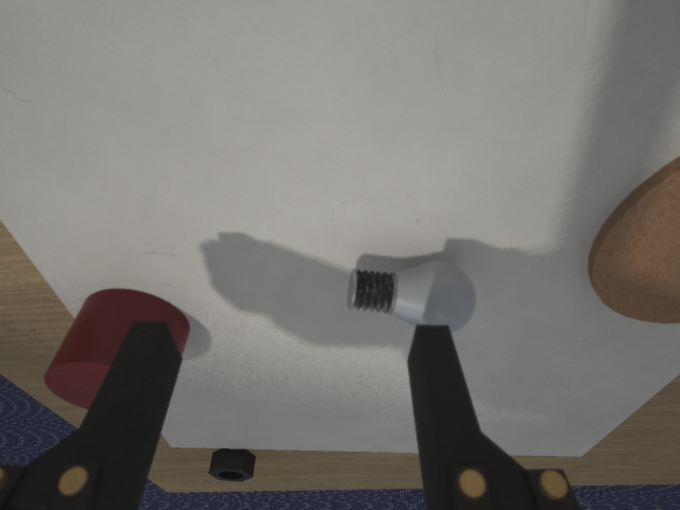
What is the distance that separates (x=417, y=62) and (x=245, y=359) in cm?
15.0

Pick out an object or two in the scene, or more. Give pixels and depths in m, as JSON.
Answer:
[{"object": "nut", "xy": [232, 463], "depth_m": 0.280}, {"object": "bulb", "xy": [417, 294], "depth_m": 0.133}, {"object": "cylinder", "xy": [104, 339], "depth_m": 0.147}]

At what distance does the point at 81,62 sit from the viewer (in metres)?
0.10

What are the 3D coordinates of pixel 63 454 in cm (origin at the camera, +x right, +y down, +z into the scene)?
(-5.4, 3.9, 8.3)

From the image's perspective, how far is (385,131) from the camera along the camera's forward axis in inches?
4.44

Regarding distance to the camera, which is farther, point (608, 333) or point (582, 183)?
point (608, 333)

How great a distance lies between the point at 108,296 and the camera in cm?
16.0

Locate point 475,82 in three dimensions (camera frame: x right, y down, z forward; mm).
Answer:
(33, -42, 103)

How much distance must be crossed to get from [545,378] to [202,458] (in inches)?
9.27

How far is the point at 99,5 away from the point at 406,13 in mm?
66

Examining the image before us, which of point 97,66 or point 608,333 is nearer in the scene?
point 97,66

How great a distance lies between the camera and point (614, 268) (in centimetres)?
14.3

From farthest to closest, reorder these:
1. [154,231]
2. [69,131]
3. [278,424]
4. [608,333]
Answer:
1. [278,424]
2. [608,333]
3. [154,231]
4. [69,131]

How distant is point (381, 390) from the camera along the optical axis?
0.22 meters

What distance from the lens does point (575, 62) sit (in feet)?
0.33

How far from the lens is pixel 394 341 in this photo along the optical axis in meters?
0.19

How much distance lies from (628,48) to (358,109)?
0.06 meters

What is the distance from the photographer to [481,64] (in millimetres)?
100
